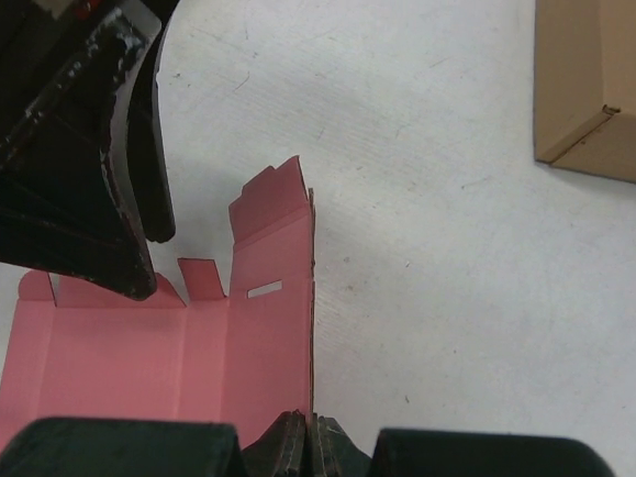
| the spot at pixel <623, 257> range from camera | 26.7 centimetres |
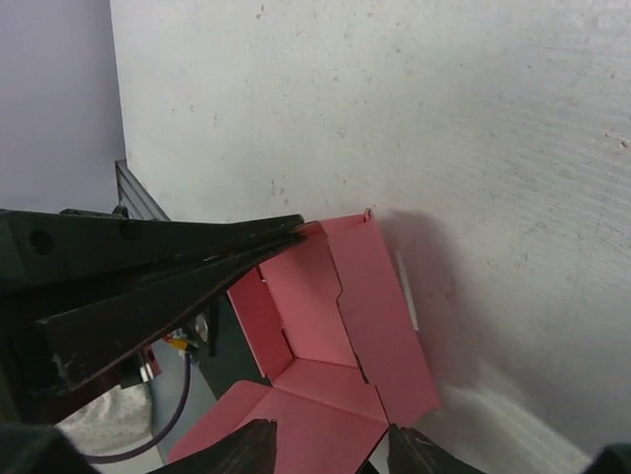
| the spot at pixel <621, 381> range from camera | 12.2 centimetres |
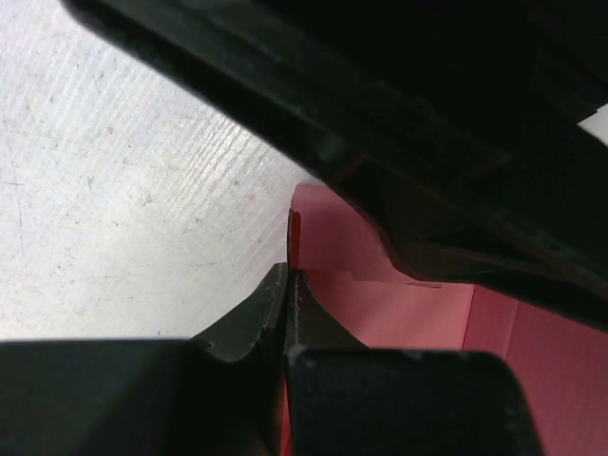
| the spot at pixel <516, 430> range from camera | 2.9 centimetres |
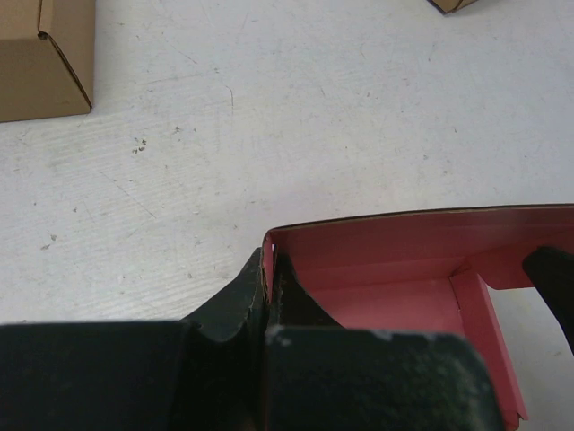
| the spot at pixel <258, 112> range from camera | 24.9 centimetres |
